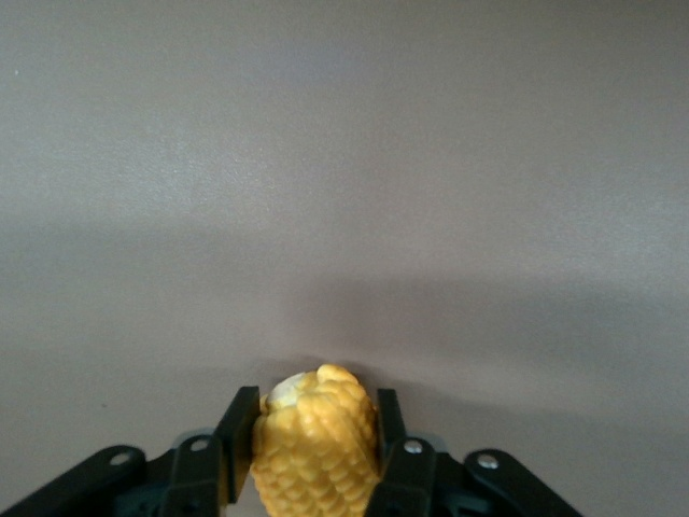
Query: Estimate the camera's range to point <496, 208>. (in centimetres)
Result: roughly 16.7 cm
Query: farther from camera: the stubby yellow-orange corn cob or point <418, 18>?
Result: point <418, 18>
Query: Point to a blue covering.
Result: I can't see the blue covering here.
